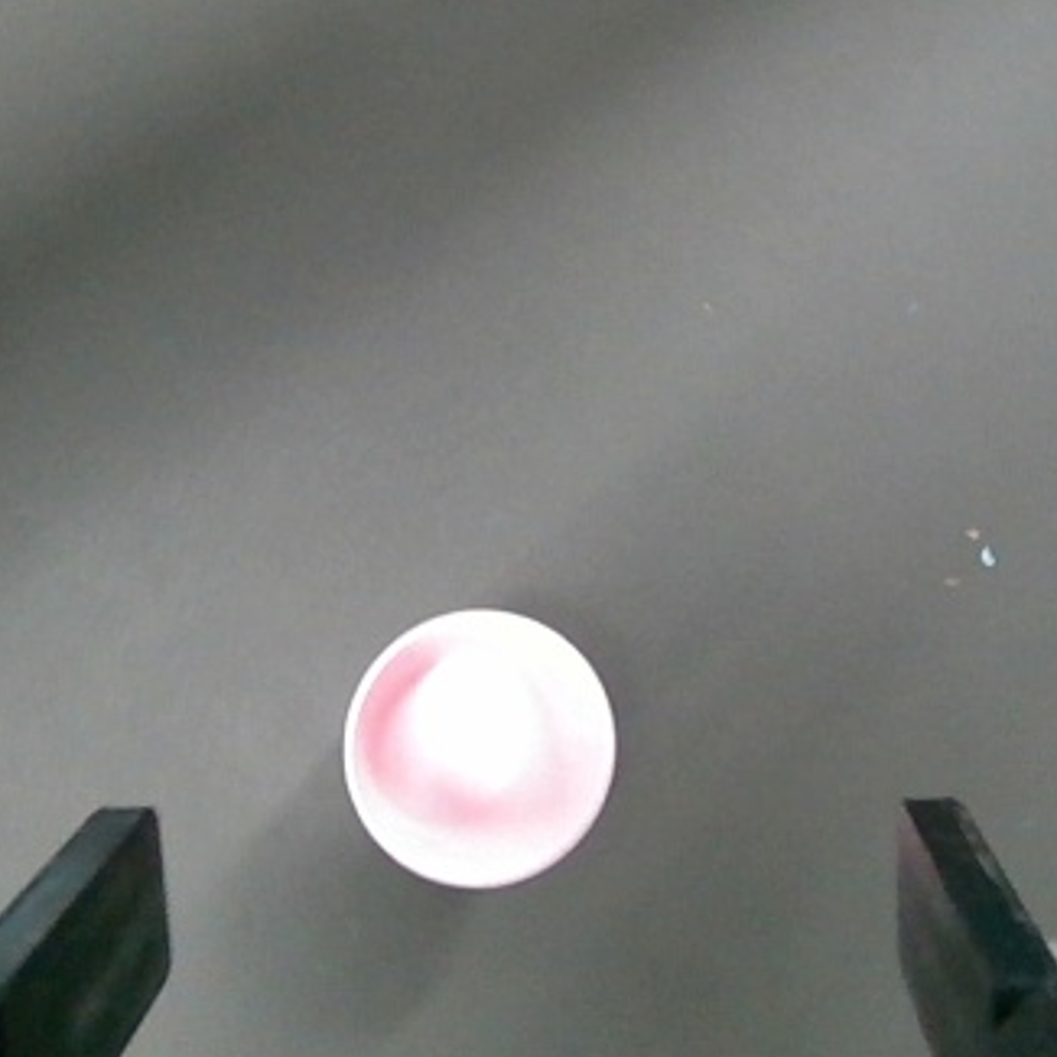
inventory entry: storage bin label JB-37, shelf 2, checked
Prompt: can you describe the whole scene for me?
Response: a round, pale object with a pink-tinted inside sits on a plain grey surface, seen from above. two dark gripper fingers poke in from the bottom corners, and there are a few tiny specks on the surface off to the right. soft shadows fall across the background.

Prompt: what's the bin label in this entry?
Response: it's JB-37

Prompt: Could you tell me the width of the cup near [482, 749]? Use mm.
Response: Best guess: 76 mm.

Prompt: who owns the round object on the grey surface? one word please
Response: unknown

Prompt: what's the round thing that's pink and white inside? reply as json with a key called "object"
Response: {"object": "cup or small bowl"}

